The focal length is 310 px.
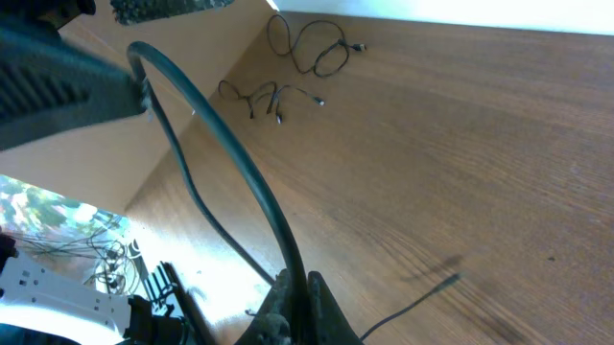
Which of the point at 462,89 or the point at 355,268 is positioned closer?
the point at 355,268

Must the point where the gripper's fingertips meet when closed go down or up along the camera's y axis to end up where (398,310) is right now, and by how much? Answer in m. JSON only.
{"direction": "down", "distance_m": 0.148}

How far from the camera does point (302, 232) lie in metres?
0.554

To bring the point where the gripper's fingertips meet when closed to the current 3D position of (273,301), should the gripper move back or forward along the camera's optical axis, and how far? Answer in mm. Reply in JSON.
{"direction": "back", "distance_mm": 24}

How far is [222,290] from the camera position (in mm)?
597

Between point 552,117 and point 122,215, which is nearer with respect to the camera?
point 552,117

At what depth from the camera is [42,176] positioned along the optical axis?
81.2cm

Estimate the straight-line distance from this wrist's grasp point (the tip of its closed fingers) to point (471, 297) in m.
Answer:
0.361

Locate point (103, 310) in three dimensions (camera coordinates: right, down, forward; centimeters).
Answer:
(-26.7, 18.4, 40.9)

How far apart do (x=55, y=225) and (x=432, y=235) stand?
109.22 inches

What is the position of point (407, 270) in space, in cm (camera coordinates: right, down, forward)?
(14.1, 13.5, 42.7)

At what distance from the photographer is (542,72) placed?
44.9 centimetres

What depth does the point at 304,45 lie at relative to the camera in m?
0.827

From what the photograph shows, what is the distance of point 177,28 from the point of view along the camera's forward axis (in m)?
0.857

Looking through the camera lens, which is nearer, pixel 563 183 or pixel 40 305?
pixel 40 305

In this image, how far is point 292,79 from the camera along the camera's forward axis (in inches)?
30.91

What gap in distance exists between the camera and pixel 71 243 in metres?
2.375

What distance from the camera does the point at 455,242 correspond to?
0.409 meters

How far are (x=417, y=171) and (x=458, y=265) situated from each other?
153 mm

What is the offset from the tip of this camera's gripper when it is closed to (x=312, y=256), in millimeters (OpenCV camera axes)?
(13, 105, 425)

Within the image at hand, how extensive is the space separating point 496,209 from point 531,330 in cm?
14.0

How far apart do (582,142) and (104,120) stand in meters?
0.498

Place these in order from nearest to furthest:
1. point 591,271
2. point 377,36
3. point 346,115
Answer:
point 591,271 → point 346,115 → point 377,36

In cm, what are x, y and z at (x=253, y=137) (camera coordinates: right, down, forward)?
(-12.4, -8.5, 76.4)

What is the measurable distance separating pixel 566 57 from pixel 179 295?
779 mm

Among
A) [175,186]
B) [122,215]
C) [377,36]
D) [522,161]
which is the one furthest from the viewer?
[122,215]

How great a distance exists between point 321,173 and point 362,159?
0.082 meters
